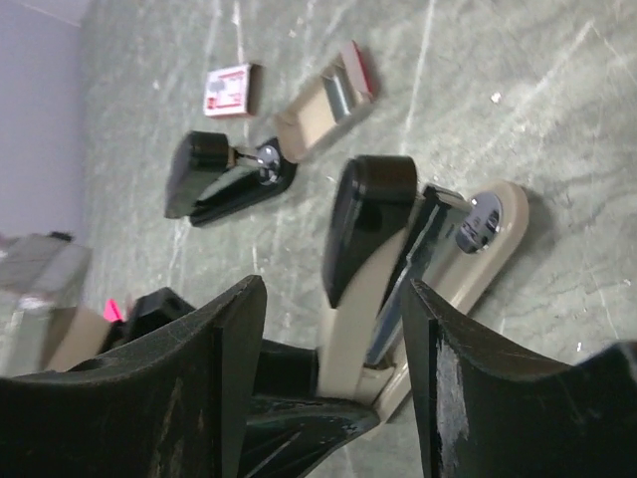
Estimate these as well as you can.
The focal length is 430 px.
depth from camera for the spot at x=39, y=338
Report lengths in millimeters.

157 mm

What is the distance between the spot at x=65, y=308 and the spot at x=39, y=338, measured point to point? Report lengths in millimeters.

15 mm

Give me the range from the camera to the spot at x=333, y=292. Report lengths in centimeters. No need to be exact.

18 cm

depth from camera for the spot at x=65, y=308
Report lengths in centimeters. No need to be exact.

17 cm

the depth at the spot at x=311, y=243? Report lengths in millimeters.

294 mm

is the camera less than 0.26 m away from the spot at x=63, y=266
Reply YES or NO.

YES

